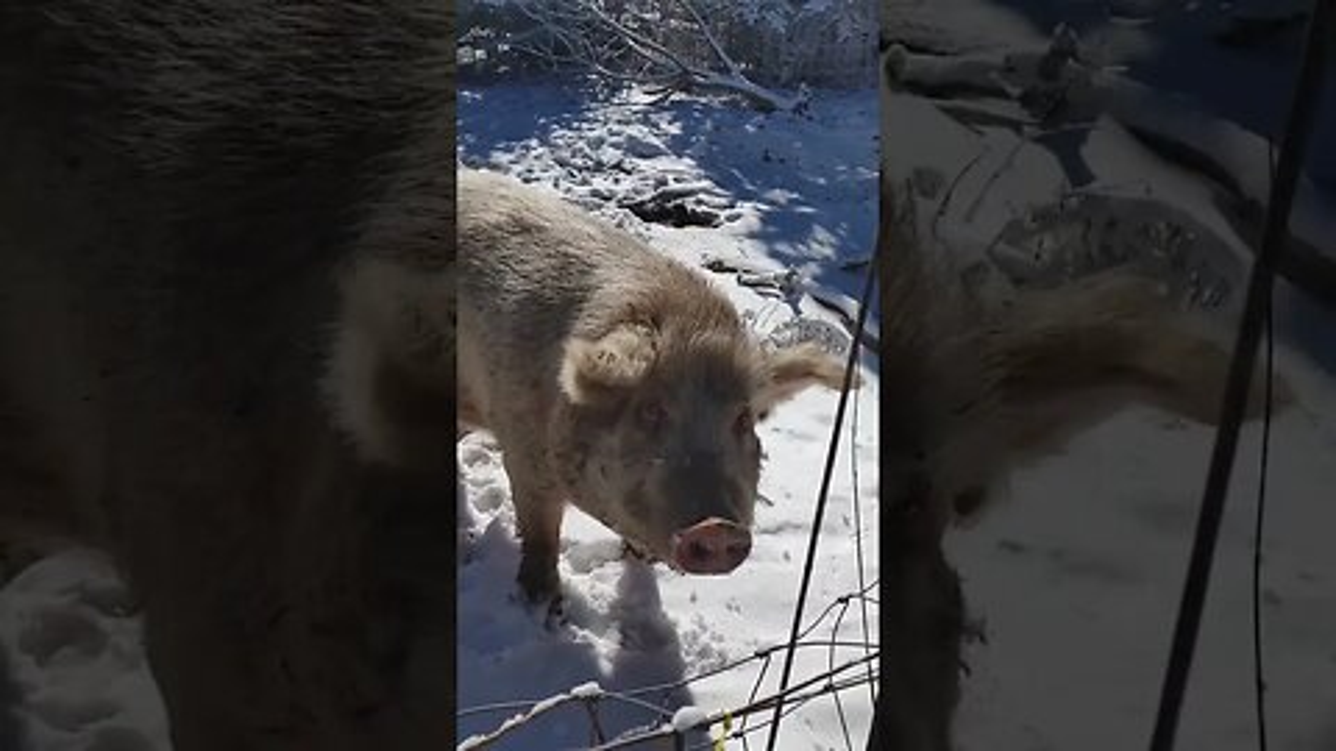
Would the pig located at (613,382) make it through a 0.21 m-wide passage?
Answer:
no
